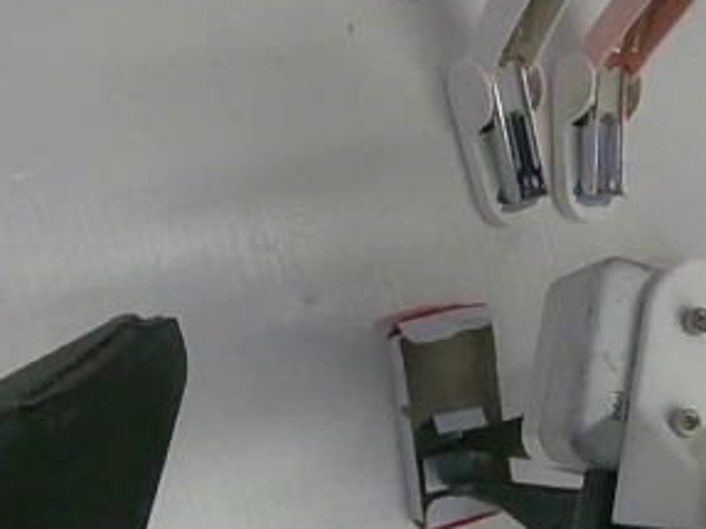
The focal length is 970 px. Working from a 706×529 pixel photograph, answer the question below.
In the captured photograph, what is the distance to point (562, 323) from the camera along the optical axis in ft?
0.637

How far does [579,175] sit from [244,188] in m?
0.135

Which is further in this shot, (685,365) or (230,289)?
(230,289)

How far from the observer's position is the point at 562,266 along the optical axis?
0.380 meters

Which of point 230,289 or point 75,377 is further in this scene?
point 230,289

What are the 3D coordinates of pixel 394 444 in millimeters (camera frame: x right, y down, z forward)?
(15, 63, 344)

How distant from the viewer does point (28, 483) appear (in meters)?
0.103

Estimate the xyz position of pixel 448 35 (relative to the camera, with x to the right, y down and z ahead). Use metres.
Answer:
(0.036, -0.087, 0.360)

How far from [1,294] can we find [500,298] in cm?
17.5

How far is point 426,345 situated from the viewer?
345 millimetres

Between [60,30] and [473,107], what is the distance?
0.143m

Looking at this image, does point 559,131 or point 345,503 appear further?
point 559,131

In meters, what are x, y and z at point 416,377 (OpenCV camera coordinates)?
(0.023, 0.040, 0.342)

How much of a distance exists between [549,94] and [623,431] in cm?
22.8

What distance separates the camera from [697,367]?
180mm

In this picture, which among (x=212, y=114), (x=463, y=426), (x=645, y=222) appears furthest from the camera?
(x=645, y=222)

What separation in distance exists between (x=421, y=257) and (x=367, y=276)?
2.3cm

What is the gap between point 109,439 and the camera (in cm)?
12.6

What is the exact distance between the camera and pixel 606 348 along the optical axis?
18.1 cm

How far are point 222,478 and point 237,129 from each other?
4.46 inches

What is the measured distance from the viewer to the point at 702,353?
182mm

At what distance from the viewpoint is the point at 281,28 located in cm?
33.0

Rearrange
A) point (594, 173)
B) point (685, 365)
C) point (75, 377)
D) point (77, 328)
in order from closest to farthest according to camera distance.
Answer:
point (75, 377) < point (685, 365) < point (77, 328) < point (594, 173)
